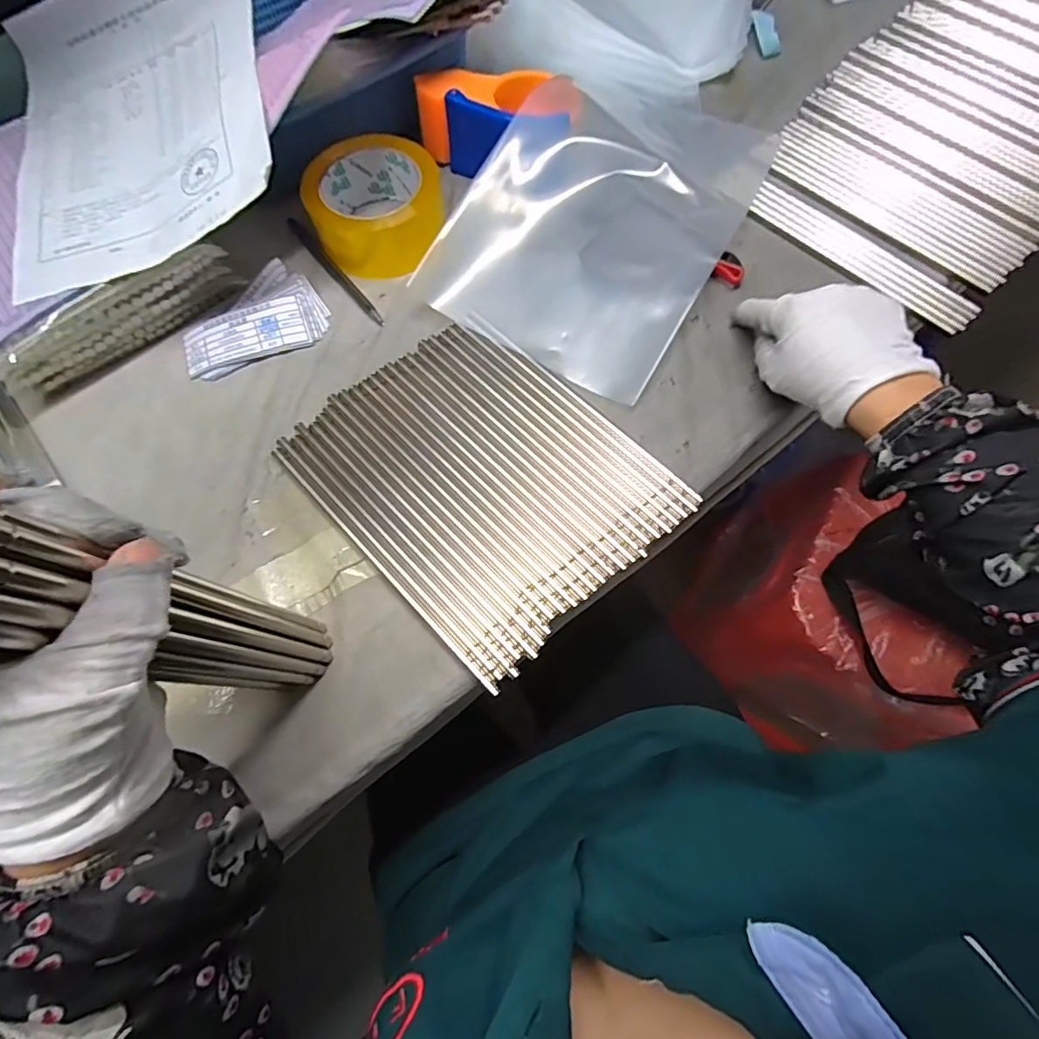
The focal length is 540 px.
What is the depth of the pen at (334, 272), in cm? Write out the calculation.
Opposite edges: (289, 217), (379, 326)
Real size across the line of sight ≈ 11.7 cm
Apparent size = √((379 − 289)² + (326 − 217)²) = 141 px
Distance from the camera = focal length × real size ÷ apparent size = 540 × 11.7 ÷ 141 = 44.8 cm
